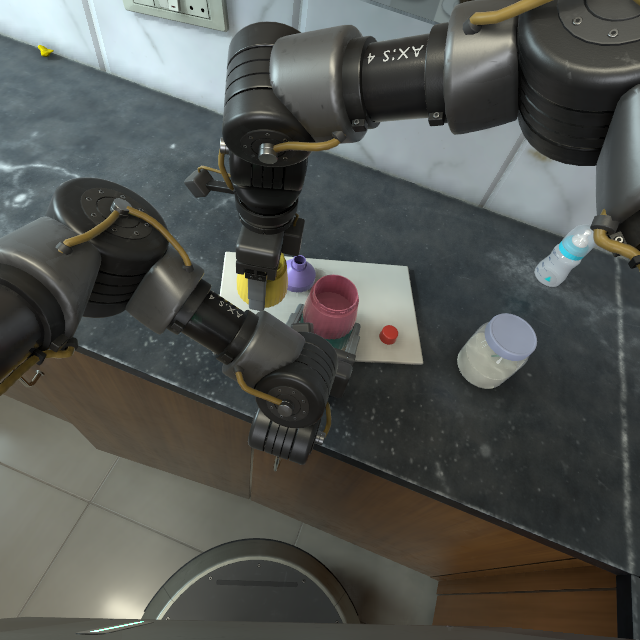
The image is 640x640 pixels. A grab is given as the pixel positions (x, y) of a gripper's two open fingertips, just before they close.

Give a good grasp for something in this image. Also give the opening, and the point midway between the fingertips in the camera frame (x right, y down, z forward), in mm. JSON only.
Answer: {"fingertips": [[479, 323], [527, 365]], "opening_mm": 90, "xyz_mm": [272, 36, 655]}

